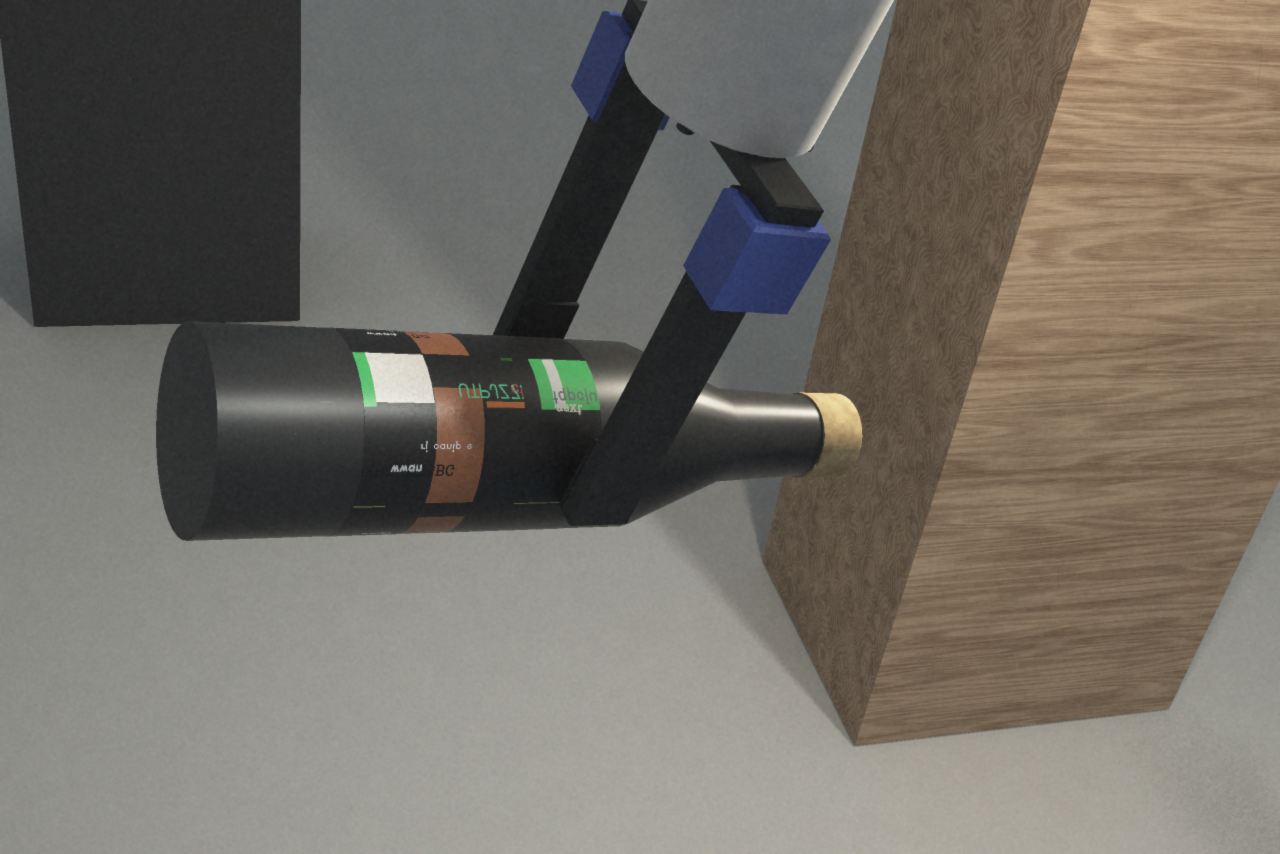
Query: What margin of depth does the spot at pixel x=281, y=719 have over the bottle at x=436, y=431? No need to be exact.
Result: Around 1.1 m.
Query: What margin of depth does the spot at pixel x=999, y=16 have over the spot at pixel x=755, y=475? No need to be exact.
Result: Around 0.8 m.
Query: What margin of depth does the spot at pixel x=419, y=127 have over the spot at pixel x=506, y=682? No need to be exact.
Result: Around 1.1 m.
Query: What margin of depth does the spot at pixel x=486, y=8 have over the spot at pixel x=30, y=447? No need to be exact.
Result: Around 1.5 m.
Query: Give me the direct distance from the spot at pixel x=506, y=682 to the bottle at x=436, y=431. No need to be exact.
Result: Around 1.2 m.
